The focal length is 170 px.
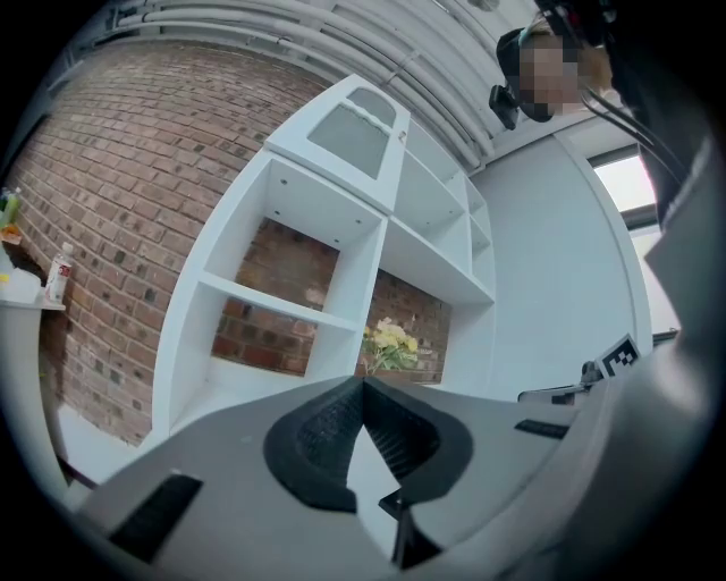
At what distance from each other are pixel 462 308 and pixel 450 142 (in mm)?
1364

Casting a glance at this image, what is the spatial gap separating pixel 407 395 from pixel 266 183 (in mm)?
411

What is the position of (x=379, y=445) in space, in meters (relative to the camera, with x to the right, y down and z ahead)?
(0.011, 0.099, 0.084)

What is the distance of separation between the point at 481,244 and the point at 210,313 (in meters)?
1.113

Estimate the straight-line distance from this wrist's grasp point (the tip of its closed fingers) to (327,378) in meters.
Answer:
0.262

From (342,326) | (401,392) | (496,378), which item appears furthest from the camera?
(496,378)

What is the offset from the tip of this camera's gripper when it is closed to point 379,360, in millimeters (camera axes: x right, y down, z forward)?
(43, 151, 347)

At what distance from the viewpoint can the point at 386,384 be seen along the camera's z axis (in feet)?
0.304

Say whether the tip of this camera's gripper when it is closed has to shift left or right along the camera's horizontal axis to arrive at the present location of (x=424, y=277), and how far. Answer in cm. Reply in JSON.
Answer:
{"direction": "right", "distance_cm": 23.4}

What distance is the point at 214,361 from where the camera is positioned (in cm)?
32.8

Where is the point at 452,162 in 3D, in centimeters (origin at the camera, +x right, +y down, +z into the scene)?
(46.6, -64.3, 70.2)

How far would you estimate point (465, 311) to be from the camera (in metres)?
0.804

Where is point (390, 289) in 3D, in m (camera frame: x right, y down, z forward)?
(0.134, 0.010, 0.765)

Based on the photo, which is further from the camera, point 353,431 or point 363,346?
point 363,346

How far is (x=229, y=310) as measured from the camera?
0.428 meters

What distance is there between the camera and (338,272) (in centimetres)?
47.4

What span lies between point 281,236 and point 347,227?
0.263 metres

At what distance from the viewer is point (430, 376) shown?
85.5 centimetres

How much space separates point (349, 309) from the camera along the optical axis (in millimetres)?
339

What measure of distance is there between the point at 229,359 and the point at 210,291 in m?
0.295

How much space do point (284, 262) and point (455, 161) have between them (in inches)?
62.69

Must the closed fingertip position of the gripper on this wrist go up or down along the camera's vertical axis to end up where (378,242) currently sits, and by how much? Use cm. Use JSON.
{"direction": "up", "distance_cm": 14.7}

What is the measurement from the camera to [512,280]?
2.663 feet

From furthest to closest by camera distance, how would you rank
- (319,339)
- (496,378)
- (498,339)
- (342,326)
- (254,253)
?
(498,339), (496,378), (254,253), (319,339), (342,326)

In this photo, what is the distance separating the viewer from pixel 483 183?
123.2 cm

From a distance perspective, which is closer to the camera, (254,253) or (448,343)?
(254,253)

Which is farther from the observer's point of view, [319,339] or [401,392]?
[319,339]
